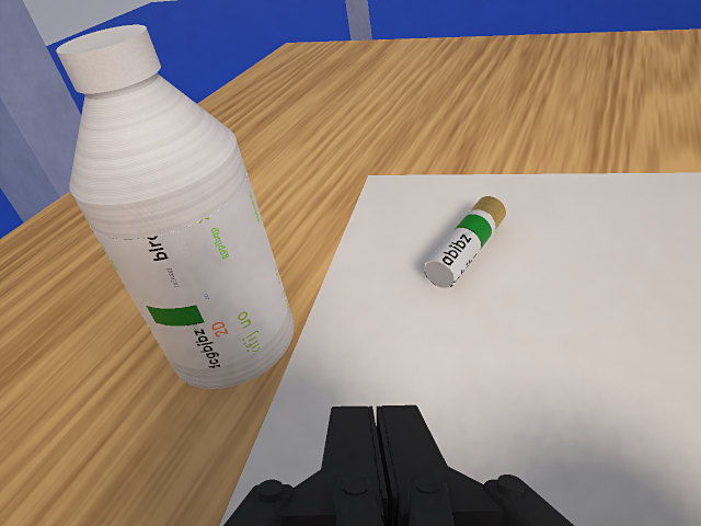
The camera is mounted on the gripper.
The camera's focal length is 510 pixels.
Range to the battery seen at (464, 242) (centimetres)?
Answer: 26.5
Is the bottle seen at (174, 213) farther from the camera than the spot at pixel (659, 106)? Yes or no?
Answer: No
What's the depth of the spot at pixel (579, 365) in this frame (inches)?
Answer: 8.5
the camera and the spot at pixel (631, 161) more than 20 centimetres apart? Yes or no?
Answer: Yes
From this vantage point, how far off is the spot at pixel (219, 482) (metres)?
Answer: 0.201
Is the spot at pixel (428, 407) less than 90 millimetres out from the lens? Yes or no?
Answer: No
